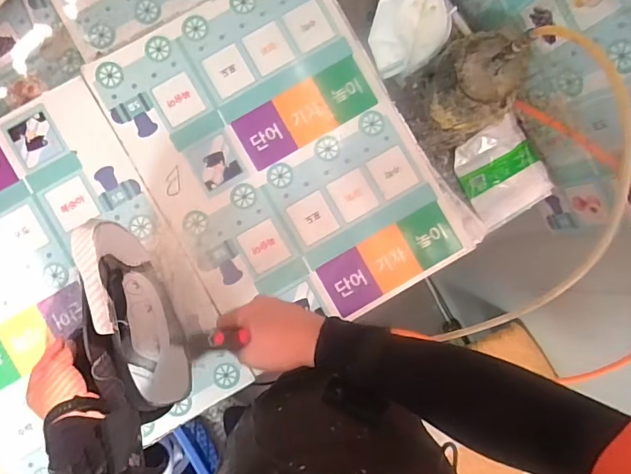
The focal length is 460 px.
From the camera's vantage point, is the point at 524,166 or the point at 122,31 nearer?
the point at 122,31

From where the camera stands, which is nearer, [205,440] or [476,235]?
[476,235]

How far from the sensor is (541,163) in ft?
2.563

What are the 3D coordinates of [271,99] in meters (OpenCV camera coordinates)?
(-0.071, -0.210, 0.714)

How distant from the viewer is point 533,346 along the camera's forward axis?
3.670 ft

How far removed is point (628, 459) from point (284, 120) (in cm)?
57.8

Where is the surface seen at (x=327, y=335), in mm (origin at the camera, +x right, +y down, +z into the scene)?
(11, 106, 488)

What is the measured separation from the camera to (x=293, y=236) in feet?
2.309

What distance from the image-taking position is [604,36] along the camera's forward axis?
0.593 m

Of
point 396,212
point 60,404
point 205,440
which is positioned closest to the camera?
point 60,404

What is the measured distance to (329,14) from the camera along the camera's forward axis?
739 millimetres

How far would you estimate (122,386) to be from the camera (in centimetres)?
49.9

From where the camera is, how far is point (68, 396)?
459 millimetres

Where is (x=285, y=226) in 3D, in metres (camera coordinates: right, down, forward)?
(-0.049, -0.015, 0.704)

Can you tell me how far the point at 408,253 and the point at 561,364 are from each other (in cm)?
57.6

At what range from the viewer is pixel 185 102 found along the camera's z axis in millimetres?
697

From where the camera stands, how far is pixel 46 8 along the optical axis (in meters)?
0.683

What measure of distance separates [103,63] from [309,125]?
32.7 cm

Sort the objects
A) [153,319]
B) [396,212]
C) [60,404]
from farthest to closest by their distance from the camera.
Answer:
[396,212], [153,319], [60,404]

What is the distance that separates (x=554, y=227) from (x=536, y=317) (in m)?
0.291

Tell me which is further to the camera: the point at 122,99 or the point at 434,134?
the point at 434,134

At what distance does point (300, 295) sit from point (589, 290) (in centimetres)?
53.1

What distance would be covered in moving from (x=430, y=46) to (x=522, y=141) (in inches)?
8.28
